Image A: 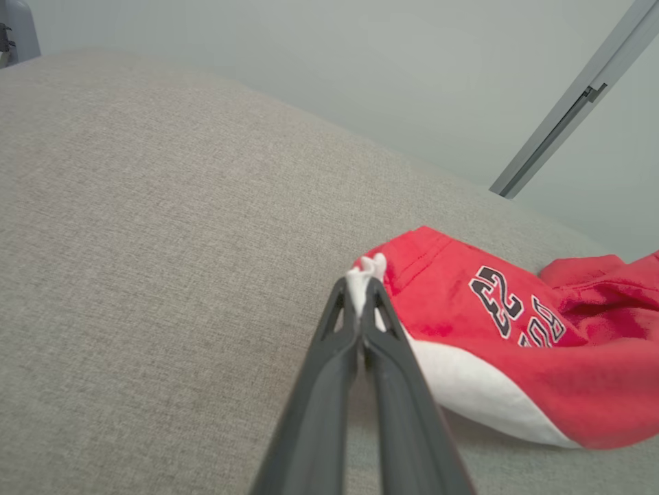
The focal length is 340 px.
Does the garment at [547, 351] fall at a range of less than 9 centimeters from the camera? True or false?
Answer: False
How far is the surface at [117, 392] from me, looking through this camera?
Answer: 14.9 centimeters
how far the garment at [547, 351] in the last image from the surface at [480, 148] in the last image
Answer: 61.0 centimeters
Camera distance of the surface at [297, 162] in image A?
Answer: 30.2 centimeters
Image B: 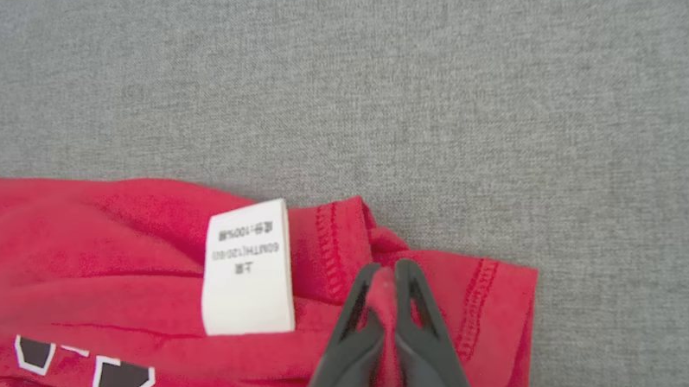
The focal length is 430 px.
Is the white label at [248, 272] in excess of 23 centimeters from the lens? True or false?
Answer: False
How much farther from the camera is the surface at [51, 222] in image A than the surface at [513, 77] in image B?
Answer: 6.2 centimeters
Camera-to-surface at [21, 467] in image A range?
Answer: 12.6 centimeters
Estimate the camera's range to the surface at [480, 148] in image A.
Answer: 64.7 centimeters
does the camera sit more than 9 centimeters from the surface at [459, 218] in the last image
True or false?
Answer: True
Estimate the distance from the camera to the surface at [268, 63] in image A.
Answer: 63.1 centimeters
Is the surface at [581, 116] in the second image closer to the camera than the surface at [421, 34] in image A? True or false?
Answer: True
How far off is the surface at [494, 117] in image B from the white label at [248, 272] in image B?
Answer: 8.7 centimeters
